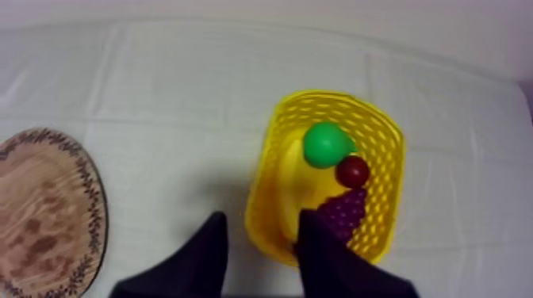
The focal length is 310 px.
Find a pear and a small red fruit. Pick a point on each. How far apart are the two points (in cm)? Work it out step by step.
Pear: pixel (325, 144), depth ≈ 40.6 cm
Small red fruit: pixel (352, 170), depth ≈ 41.3 cm
Gap in the image plane ≈ 5.3 cm
Depth gap = 41.3 − 40.6 = 0.7 cm
Total distance = √(gap in the image plane² + depth gap²) = √(5.3² + 0.7²) = 5.3 cm
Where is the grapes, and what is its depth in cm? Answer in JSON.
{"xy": [343, 215], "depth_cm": 40.4}
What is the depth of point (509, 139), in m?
0.517
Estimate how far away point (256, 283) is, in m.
0.397
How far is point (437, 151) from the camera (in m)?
0.484
